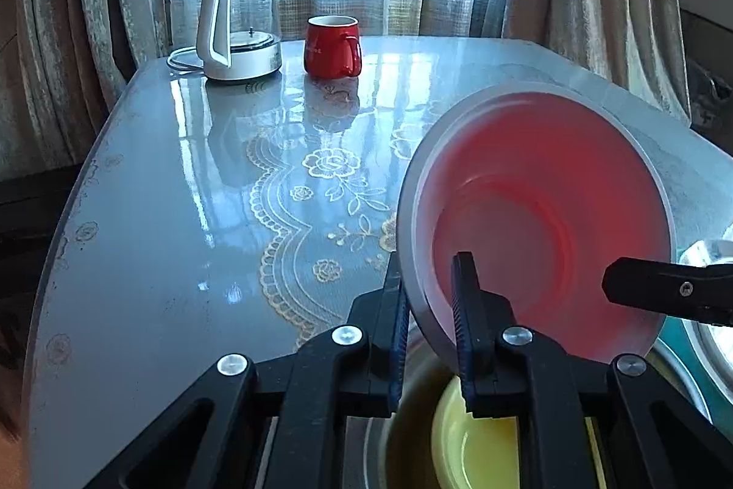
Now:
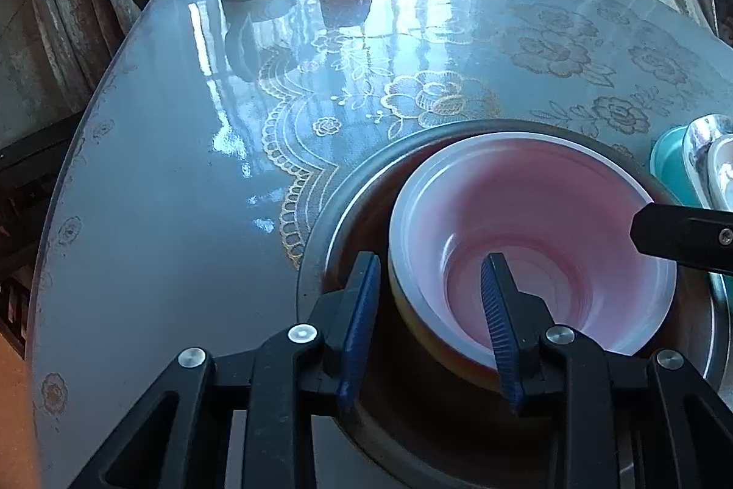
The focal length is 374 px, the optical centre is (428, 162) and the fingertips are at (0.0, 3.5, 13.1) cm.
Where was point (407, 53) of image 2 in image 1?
[384, 164]
